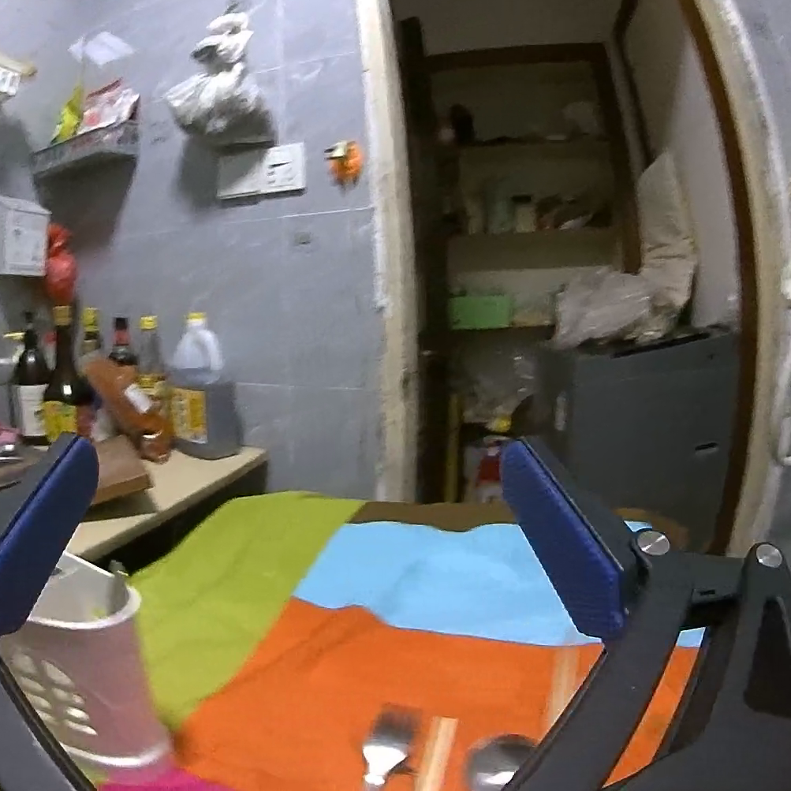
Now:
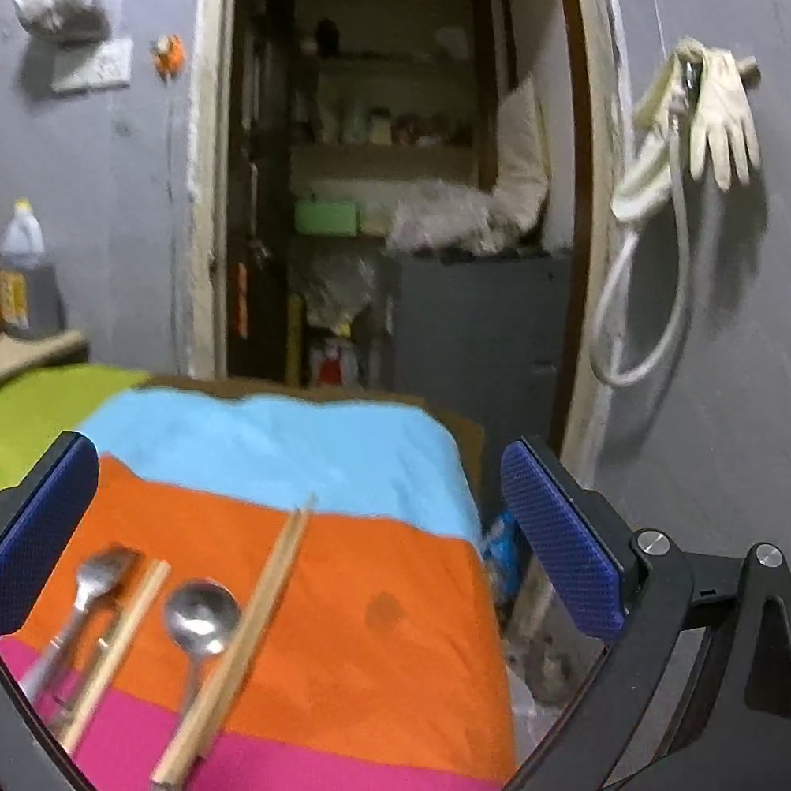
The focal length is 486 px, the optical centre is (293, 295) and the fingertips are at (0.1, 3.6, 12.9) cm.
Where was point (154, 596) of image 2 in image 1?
[449, 757]
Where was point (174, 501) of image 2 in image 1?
[438, 650]
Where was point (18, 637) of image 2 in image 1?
out of view
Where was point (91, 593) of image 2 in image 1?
[386, 767]
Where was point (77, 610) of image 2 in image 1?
[371, 783]
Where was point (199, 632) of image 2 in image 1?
[501, 782]
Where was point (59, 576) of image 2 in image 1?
[334, 746]
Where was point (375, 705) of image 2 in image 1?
out of view
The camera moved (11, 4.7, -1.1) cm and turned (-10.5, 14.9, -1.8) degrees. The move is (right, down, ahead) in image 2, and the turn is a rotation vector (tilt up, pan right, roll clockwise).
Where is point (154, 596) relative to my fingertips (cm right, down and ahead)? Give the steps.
Match in image 1: (449, 757)
Lens distortion: too large to triangulate
Depth by eye ≈ 24.2 cm
Right of the camera ≈ -8.3 cm
Down from the camera ≈ 18.0 cm
From the fingertips = (right, down, depth) - fingertips = (-8.3, 18.0, 24.2) - (0.1, 3.6, 12.9) = (-8.4, 14.4, 11.3) cm
Between the fingers? no
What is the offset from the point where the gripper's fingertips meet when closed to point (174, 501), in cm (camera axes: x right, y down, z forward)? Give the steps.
Match in image 1: (438, 650)
Lens distortion: too large to triangulate
Depth by eye ≈ 34.3 cm
Right of the camera ≈ -9.2 cm
Down from the camera ≈ 15.8 cm
From the fingertips = (right, down, depth) - fingertips = (-9.2, 15.8, 34.3) - (0.1, 3.6, 12.9) = (-9.3, 12.2, 21.4) cm
Between the fingers? no
